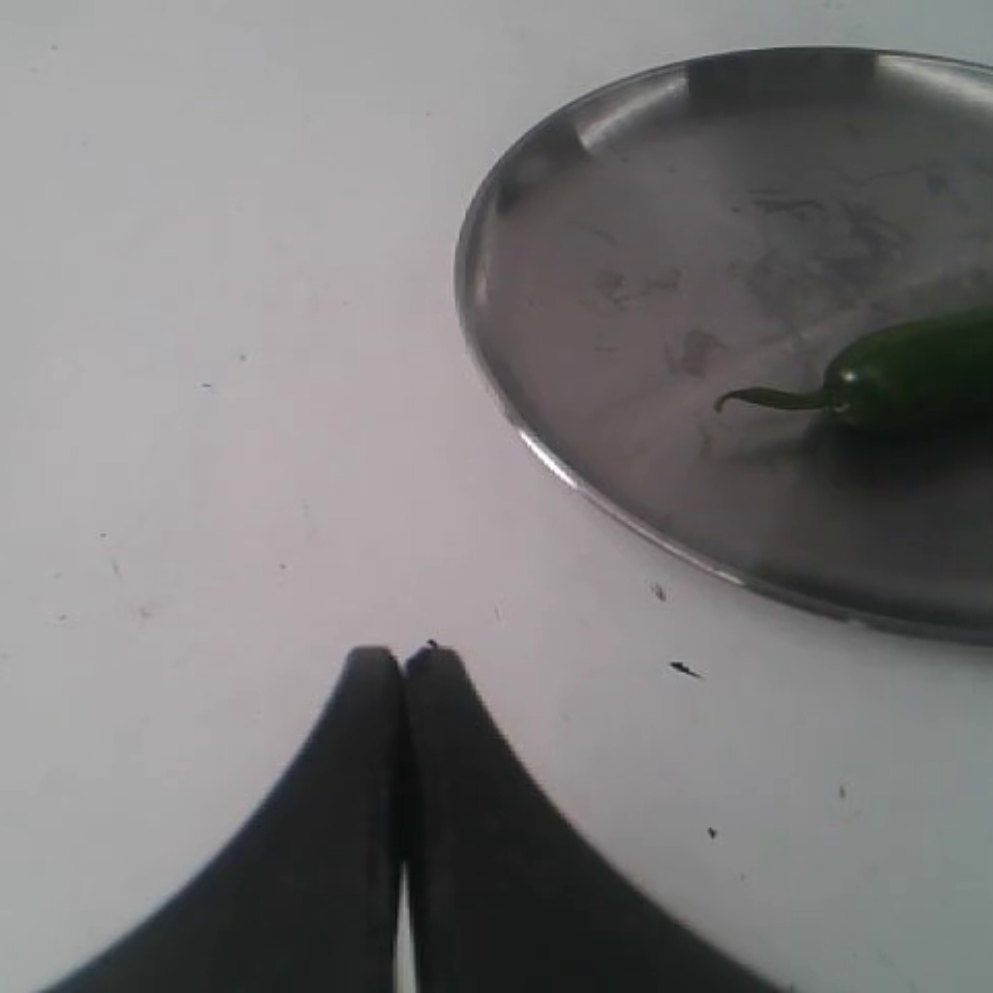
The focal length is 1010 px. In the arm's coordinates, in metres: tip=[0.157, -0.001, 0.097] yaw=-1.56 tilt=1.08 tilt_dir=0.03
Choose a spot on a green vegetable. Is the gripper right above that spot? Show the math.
Green vegetable: at (960, 367)
Where the gripper would land: (411, 962)
Error right in the image ≈ 0.143 m
Error up in the image ≈ 0.137 m
Image right, in the arm's axes = (cos(yaw), sin(yaw)) = (cos(-1.56), sin(-1.56)) = (0.011, -1.000)
Image up, in the arm's axes = (-sin(yaw), cos(yaw)) = (1.000, 0.011)
Move = error right × image right + error up × image up = 0.143 × (0.011, -1.000) + 0.137 × (1.000, 0.011) = (0.139, -0.141) m
Target = tip + move = (0.157, -0.001) + (0.139, -0.141) = (0.296, -0.142) m
Length of the move = √(0.139² + (-0.141)²) = 0.198 m
Lined up (within 0.02 m)? 0.198 ≥ 0.02, so no
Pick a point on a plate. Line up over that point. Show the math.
Plate: at (727, 216)
Where the gripper would land: (411, 962)
Error right in the image ≈ 0.110 m
Error up in the image ≈ 0.235 m
Image right, in the arm's axes = (cos(yaw), sin(yaw)) = (cos(-1.56), sin(-1.56)) = (0.011, -1.000)
Image up, in the arm's axes = (-sin(yaw), cos(yaw)) = (1.000, 0.011)
Move = error right × image right + error up × image up = 0.110 × (0.011, -1.000) + 0.235 × (1.000, 0.011) = (0.236, -0.107) m
Target = tip + move = (0.157, -0.001) + (0.236, -0.107) = (0.393, -0.108) m
Length of the move = √(0.236² + (-0.107)²) = 0.259 m
Lined up before moving (within 0.02 m)? 0.259 ≥ 0.02, so no
